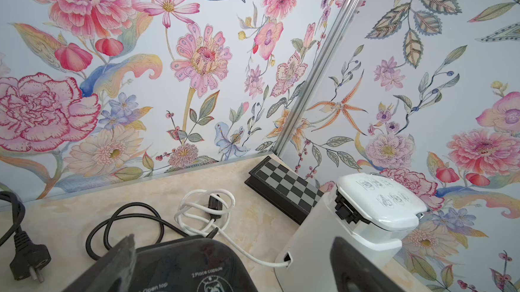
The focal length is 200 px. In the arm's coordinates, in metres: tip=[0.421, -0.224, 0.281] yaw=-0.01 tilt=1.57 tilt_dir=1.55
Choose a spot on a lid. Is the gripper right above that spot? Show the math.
Lid: at (385, 203)
Where the gripper would land: below the picture
Gap right in the picture ≈ 0.252 m
Gap up in the picture ≈ 0.154 m
Picture right, in the arm's axes = (cos(yaw), sin(yaw)) = (cos(-0.01), sin(-0.01)) = (1.000, -0.010)
Picture up, in the arm's axes = (-sin(yaw), cos(yaw)) = (0.010, 1.000)
Move = gap right · picture right + gap up · picture up = 0.252 · (1.000, -0.010) + 0.154 · (0.010, 1.000) = (0.254, 0.151) m
Target = tip + move = (0.421, -0.224) + (0.254, 0.151) = (0.675, -0.073) m
Distance to move = √(0.254² + 0.151²) = 0.295 m
Lined up (within 0.02 m)? 0.295 ≥ 0.02, so no
